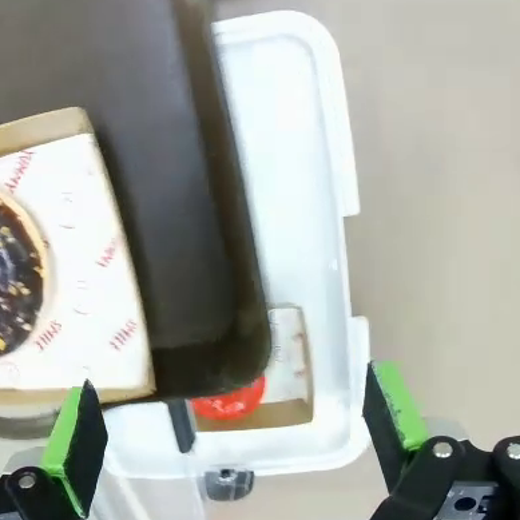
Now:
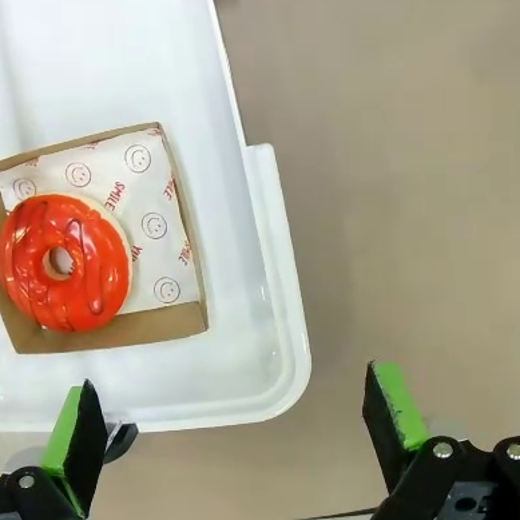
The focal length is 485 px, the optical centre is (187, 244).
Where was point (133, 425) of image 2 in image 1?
[254, 472]
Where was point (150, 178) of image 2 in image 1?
[284, 327]
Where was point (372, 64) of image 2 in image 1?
[432, 261]
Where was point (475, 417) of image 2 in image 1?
hidden
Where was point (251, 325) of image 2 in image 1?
[336, 412]
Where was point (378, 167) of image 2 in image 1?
[425, 323]
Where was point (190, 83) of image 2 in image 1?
[317, 271]
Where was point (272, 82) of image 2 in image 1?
[368, 270]
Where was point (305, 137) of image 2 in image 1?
[383, 304]
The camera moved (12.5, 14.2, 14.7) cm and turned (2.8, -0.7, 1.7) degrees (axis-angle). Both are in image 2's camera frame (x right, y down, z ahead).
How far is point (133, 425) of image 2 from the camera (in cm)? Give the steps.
Same point in image 1: (254, 472)
Lens distortion: too large to triangulate
Depth by eye ≈ 32.4 cm
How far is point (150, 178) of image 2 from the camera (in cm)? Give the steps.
Same point in image 1: (284, 327)
Lens distortion: small
Corrected for the turn = (284, 327) rotated by (-2.8, 0.7, -1.7) degrees = (294, 349)
Parallax in y = 349 − 178 = 171 px
Pixels from centre = 349 − 244 = 105 px
Depth = (focal length × move down − pixels from centre × move ahead) / parallax = (485 × 14.2 − 105 × 14.7) / 171 = (6887 − 1543.5) / 171 = 5343.5 / 171 = 31.2 cm
